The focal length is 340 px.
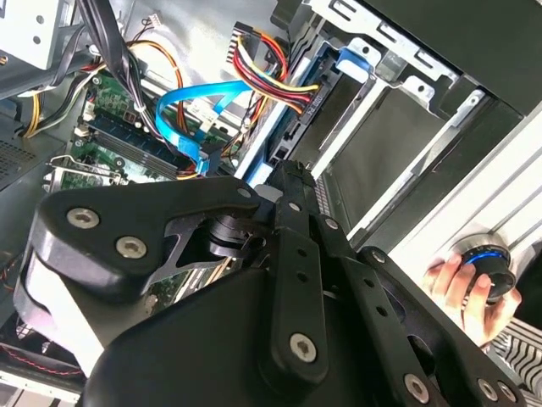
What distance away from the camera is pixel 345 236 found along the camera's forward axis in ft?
0.40

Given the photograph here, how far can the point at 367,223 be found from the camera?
0.21 metres

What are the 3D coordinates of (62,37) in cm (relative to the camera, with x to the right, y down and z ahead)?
(-14.5, -11.5, 23.3)

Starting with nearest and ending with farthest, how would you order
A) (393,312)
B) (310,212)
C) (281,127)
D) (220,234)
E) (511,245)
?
(393,312)
(220,234)
(310,212)
(281,127)
(511,245)

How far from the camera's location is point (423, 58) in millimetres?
155

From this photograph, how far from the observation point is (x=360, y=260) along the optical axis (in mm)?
118

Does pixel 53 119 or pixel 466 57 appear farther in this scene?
pixel 53 119

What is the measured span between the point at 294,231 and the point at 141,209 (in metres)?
0.04

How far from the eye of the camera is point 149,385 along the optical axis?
51 millimetres

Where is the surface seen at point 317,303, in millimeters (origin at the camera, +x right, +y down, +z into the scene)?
(11, 23, 75)

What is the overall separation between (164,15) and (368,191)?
23.5 centimetres

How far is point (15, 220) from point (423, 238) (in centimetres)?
45.4

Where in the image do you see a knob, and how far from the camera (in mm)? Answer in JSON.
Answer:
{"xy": [488, 265], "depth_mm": 391}

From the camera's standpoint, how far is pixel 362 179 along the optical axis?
0.927 ft

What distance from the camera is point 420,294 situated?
0.11m

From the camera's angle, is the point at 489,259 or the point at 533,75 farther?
the point at 489,259

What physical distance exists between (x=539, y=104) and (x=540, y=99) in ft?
0.76

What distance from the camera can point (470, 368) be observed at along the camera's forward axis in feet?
0.27
